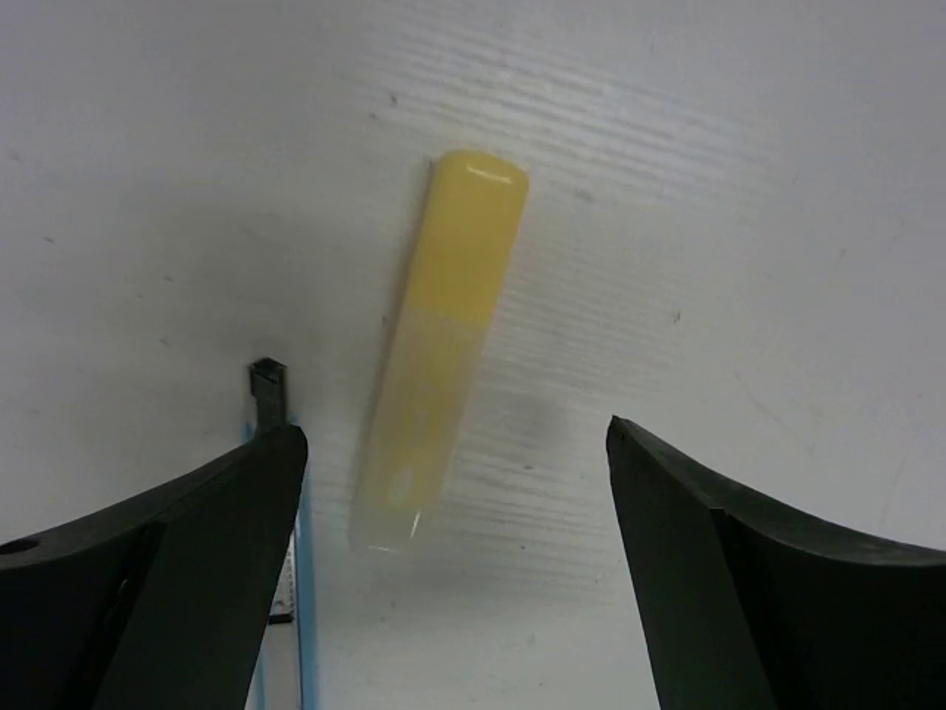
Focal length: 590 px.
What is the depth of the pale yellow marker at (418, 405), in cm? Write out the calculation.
Real span: about 12.1 cm
Edges: (380, 547), (487, 154)
Apparent span = sqrt((487 - 380)^2 + (547 - 154)^2) = 407 px
Depth = focal length * real span / apparent span = 590 * 12.1 / 407 = 17.5 cm
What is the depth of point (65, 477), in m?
0.164
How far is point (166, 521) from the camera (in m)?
0.085
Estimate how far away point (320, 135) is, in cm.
14.9
